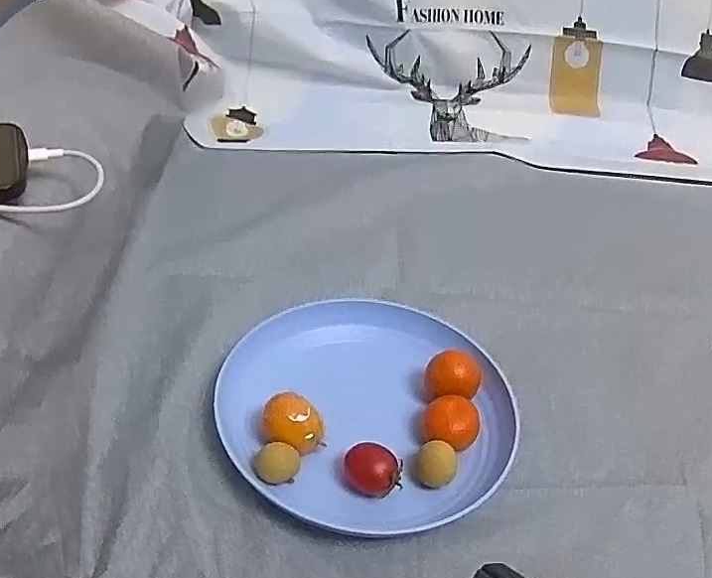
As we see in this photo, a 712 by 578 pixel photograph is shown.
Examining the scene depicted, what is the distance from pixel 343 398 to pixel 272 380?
4.8cm

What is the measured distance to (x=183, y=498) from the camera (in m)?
0.41

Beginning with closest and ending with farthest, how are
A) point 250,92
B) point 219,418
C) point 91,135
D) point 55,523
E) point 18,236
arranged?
point 55,523, point 18,236, point 219,418, point 91,135, point 250,92

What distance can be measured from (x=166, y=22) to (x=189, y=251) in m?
0.25

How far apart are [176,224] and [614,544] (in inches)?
16.81

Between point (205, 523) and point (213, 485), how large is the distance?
2.6 cm

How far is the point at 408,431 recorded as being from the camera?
1.528 ft

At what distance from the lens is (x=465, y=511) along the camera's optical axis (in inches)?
15.84

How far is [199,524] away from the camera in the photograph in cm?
39.5

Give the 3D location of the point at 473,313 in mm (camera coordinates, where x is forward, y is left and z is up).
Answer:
(570, -91, -17)

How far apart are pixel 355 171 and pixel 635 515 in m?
0.41

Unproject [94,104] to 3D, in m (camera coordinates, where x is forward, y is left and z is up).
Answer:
(0.516, 0.189, 0.142)

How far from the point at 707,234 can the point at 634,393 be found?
0.26 meters

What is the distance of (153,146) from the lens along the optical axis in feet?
1.91

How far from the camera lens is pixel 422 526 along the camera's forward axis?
1.295 ft

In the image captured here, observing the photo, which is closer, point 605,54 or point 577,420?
point 577,420

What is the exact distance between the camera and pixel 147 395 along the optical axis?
1.533 feet

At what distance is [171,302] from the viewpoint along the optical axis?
54.4 cm

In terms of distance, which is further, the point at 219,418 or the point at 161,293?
the point at 161,293

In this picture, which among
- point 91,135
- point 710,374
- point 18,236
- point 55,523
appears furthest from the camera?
point 710,374

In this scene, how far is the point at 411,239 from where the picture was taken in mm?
634

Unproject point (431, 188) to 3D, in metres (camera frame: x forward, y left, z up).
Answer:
(0.694, -0.072, 0.096)

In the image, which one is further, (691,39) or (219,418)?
(691,39)
